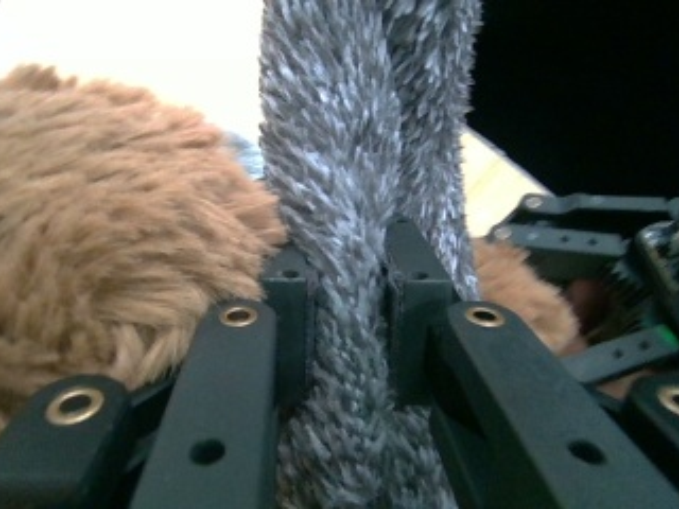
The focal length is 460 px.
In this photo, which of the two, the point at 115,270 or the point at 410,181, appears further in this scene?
the point at 410,181

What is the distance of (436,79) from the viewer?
0.110m

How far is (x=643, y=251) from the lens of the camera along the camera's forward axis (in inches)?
6.63

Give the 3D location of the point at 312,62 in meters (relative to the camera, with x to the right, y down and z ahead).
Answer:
(-0.006, -0.040, 0.096)

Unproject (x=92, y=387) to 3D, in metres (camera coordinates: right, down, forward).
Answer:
(-0.034, 0.018, 0.061)

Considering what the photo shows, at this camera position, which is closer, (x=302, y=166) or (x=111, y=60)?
(x=302, y=166)

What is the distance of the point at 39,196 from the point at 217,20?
1.093 feet

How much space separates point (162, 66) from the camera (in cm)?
31.3

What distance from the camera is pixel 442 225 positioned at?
0.403 feet

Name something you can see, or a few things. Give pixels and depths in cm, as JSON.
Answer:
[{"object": "brown plush", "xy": [15, 242], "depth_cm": 8.7}, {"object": "grey cloth", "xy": [355, 160], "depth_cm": 9.8}]

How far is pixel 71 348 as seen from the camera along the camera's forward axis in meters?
0.087

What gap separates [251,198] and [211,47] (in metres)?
0.302

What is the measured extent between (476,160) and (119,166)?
0.334 m

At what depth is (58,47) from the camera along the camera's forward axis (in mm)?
288

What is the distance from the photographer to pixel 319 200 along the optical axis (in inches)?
3.67

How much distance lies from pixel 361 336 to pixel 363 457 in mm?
23

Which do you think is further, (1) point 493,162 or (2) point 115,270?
(1) point 493,162

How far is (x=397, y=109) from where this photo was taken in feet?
0.349
